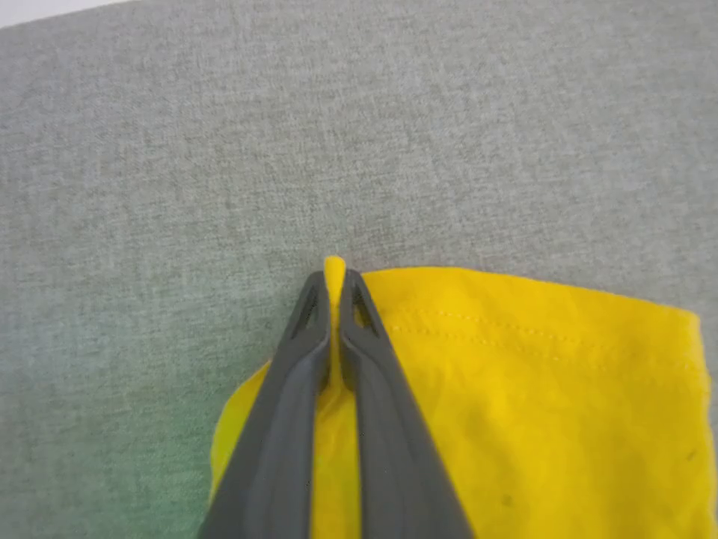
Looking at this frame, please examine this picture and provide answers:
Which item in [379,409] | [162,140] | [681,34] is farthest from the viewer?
[681,34]

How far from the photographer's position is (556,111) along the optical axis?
103mm

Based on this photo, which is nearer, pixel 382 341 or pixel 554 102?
pixel 382 341

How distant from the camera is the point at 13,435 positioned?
7.8 centimetres

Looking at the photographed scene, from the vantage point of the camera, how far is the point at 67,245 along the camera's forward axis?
8.3 centimetres

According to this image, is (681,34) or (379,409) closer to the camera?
(379,409)

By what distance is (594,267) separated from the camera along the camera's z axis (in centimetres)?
10.1

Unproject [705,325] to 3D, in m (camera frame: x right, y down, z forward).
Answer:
(0.090, 0.015, 0.101)

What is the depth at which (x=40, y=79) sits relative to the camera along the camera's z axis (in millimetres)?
88

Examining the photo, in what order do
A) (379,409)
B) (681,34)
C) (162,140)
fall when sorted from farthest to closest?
1. (681,34)
2. (162,140)
3. (379,409)

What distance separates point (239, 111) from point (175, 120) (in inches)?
0.69

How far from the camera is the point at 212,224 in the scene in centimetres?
8.9

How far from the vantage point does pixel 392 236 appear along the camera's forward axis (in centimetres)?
9.5

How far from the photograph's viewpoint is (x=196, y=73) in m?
0.094

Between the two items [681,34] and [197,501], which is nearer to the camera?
[197,501]

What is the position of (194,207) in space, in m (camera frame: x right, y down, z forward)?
(-0.042, -0.016, 0.089)

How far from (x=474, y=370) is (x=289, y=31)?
0.104m

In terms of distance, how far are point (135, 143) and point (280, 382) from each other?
74mm

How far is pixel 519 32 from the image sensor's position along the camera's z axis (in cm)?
10.5

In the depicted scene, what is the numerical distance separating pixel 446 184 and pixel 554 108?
3.9cm

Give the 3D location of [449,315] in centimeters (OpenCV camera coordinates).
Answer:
(2.3, 1.2, 9.6)

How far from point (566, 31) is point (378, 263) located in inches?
3.47
